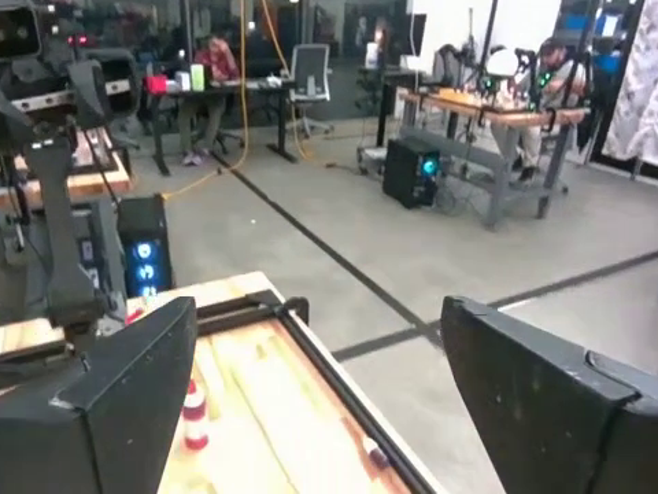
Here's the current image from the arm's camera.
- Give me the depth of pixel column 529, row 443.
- roughly 8 cm
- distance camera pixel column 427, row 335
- roughly 230 cm
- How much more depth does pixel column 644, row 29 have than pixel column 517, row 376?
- roughly 410 cm
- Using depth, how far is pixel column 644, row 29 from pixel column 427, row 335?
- roughly 380 cm
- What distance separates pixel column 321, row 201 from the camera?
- roughly 385 cm
